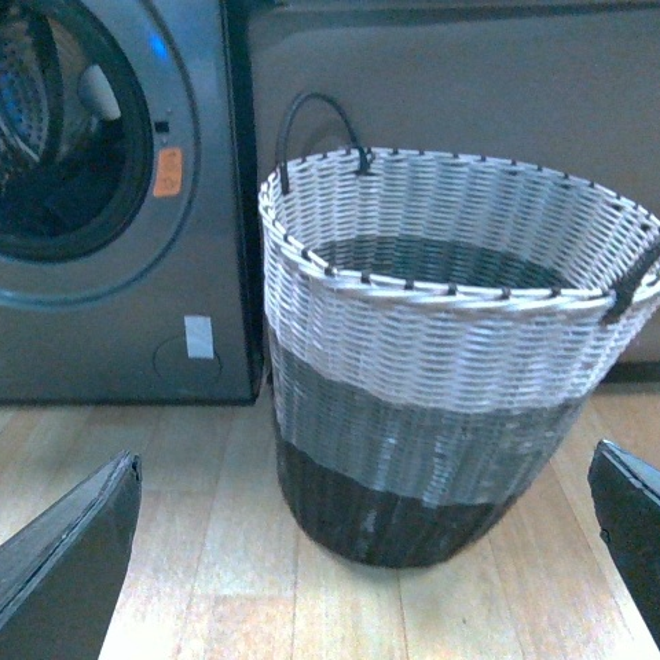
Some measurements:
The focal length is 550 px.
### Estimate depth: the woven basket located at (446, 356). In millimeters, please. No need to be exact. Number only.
477

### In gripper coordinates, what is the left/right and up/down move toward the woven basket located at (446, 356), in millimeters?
112 right and 184 down

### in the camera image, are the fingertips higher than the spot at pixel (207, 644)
yes

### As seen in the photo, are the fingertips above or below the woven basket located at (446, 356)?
below

